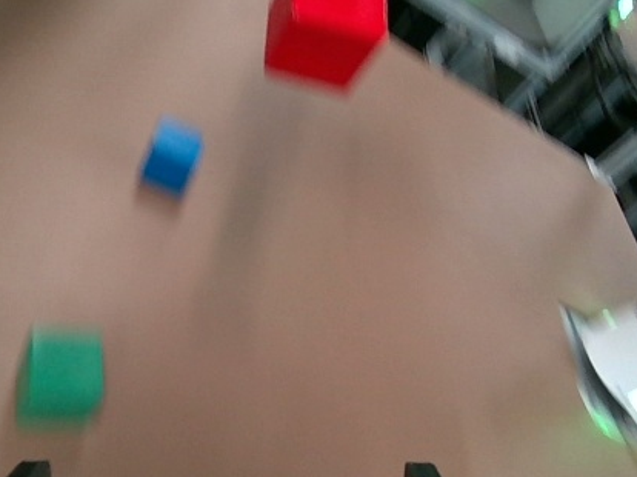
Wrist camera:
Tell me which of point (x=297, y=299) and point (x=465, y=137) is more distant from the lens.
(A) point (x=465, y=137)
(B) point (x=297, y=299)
(A)
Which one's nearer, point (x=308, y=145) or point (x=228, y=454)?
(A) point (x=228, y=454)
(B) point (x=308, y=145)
(A)
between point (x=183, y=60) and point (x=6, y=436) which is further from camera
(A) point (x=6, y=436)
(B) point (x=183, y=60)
(B)
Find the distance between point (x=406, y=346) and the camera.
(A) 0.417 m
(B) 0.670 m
(B)
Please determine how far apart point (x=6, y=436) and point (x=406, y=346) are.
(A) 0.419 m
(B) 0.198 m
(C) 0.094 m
(A)
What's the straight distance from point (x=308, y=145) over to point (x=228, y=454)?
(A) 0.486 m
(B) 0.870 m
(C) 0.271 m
(A)
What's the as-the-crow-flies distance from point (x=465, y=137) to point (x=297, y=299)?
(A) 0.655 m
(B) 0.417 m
(A)
